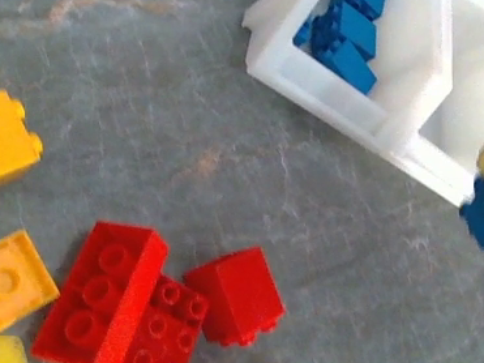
1. how far ahead of the gripper tips is the red bricks near (171,338) along its axis
around 10.9 centimeters
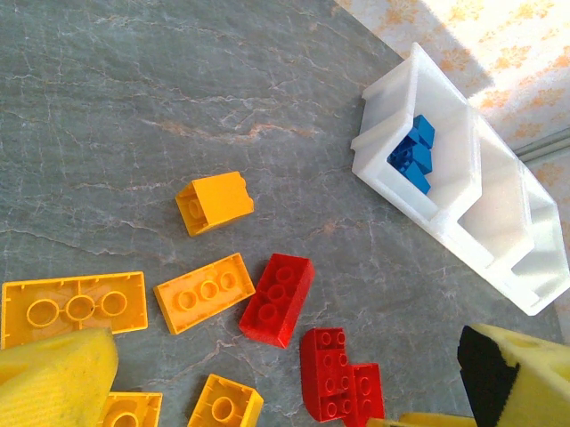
2. how far ahead of the gripper tips is the orange three-stud brick near (206,292) along its axis
around 11.9 centimeters
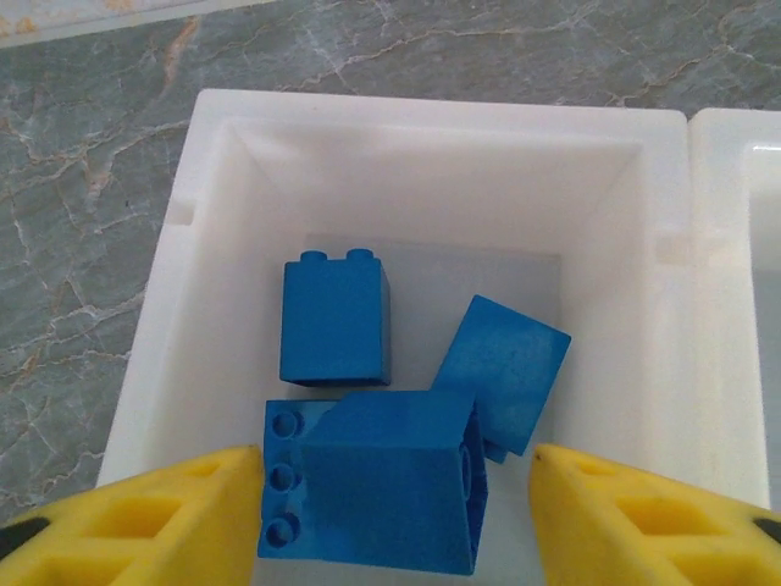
3. how far ahead of the gripper tips is the blue plastic brick near (391,488) along its axis
around 0.8 centimeters
